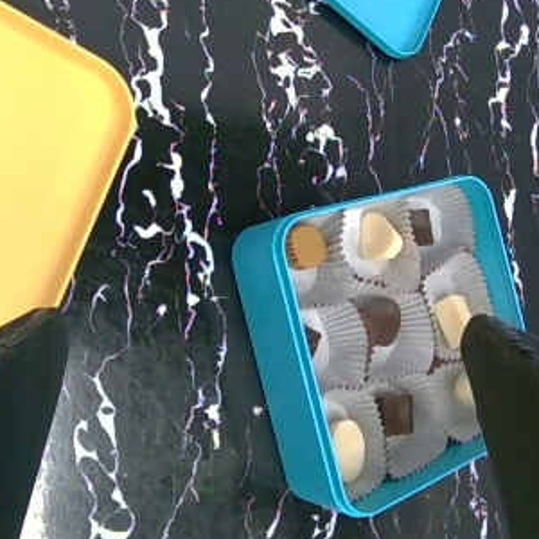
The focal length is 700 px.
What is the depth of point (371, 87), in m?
0.527
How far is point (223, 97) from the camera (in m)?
0.460
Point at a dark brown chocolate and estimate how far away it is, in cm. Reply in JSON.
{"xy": [381, 313], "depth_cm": 47.0}
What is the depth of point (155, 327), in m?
0.416
